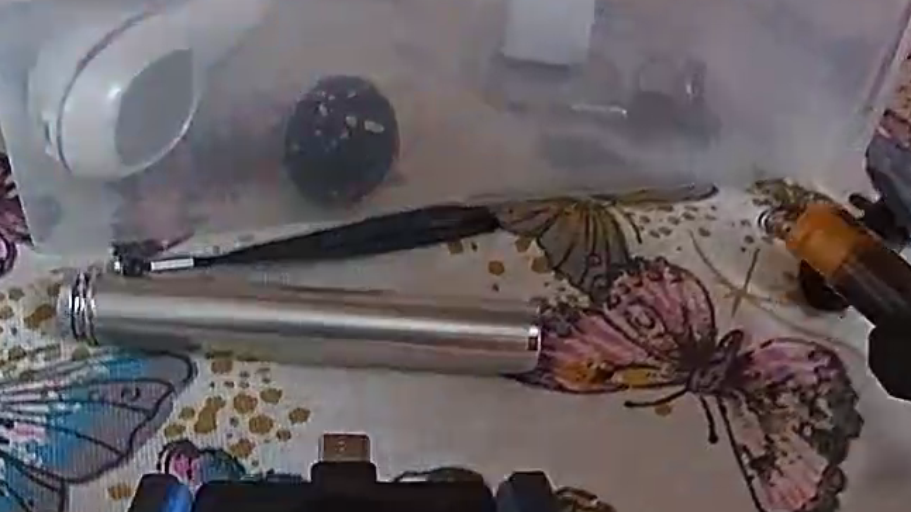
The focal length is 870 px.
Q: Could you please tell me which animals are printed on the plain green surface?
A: Butterflies, but the surface is pale, not green.
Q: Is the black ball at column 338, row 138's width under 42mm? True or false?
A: true
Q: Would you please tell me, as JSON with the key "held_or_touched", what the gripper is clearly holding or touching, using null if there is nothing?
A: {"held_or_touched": null}
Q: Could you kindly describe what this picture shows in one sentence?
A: A shiny silver tube lies on a pale surface with a colourful butterfly pattern, near a cloudy see-through container, a dark speckled round object and a slender black item, with dark equipment at the bottom edge.
